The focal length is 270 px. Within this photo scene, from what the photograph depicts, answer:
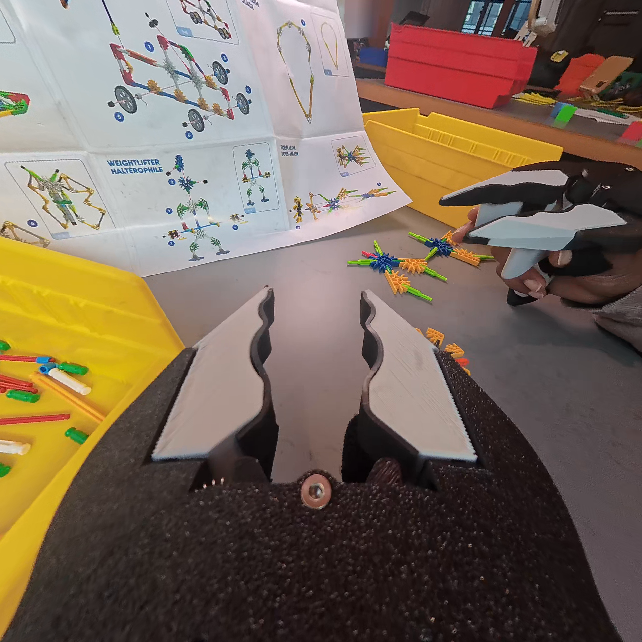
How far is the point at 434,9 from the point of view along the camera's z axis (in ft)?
13.081

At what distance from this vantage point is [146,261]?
0.960ft

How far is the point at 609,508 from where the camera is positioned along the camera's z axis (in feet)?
0.579

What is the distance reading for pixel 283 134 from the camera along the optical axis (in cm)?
33.8

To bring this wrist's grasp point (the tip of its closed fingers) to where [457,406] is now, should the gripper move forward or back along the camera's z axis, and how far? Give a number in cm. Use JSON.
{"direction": "back", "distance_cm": 7.8}

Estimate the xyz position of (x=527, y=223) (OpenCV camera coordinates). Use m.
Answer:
(0.138, -0.065, 0.180)

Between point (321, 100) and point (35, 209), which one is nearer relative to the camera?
point (35, 209)

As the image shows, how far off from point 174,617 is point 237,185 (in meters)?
0.363

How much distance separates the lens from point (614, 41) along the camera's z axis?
3159 mm

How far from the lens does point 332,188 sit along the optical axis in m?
0.398

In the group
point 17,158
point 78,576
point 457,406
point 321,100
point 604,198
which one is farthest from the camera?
point 321,100

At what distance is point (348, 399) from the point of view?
0.211 meters

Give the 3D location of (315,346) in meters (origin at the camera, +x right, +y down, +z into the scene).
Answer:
(-0.005, 0.023, 0.242)

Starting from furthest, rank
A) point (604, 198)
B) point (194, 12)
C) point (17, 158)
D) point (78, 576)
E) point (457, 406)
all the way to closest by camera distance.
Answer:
point (194, 12) > point (17, 158) > point (604, 198) > point (457, 406) > point (78, 576)

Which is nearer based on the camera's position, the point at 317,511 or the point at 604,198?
the point at 317,511

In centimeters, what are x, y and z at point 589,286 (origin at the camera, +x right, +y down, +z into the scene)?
(24.7, -3.2, 24.7)

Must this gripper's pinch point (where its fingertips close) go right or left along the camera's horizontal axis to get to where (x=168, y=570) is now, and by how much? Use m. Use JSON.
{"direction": "left", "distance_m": 0.024}

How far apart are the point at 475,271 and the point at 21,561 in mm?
430

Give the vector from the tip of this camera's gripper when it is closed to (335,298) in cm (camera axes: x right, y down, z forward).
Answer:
(1.6, -0.9, 13.6)

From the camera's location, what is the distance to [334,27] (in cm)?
37.2

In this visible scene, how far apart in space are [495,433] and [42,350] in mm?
280

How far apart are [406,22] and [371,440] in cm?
375.5

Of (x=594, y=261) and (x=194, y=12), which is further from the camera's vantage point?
(x=194, y=12)

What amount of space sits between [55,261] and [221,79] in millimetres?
259

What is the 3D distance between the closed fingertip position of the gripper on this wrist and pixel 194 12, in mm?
312

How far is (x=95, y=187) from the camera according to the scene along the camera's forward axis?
0.864 ft

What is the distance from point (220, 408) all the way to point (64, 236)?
1.082ft
